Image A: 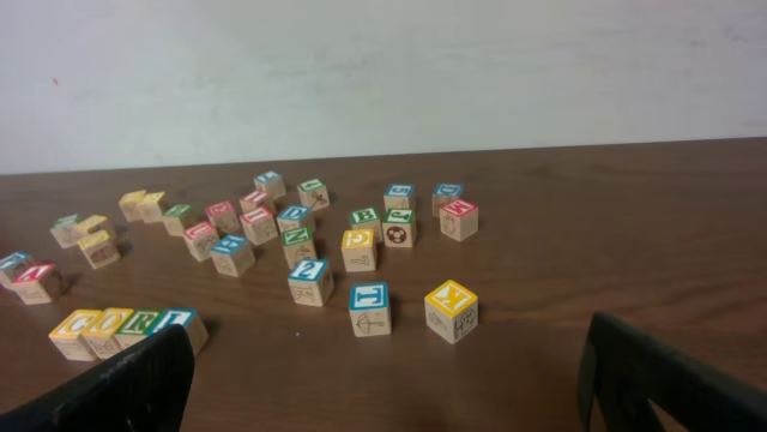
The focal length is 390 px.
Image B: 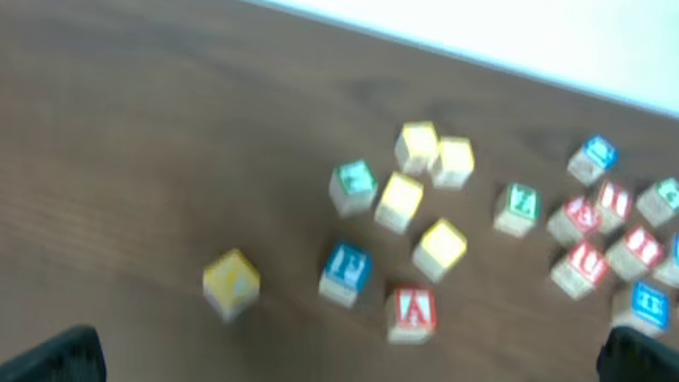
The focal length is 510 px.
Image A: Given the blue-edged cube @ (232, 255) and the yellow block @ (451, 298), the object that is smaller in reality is the yellow block.
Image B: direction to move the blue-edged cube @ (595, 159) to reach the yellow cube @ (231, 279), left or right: left
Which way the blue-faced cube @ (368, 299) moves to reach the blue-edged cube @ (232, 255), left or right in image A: left.
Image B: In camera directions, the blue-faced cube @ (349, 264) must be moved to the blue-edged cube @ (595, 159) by 24.6 cm to the right, 8.3 cm up and 11.8 cm forward.
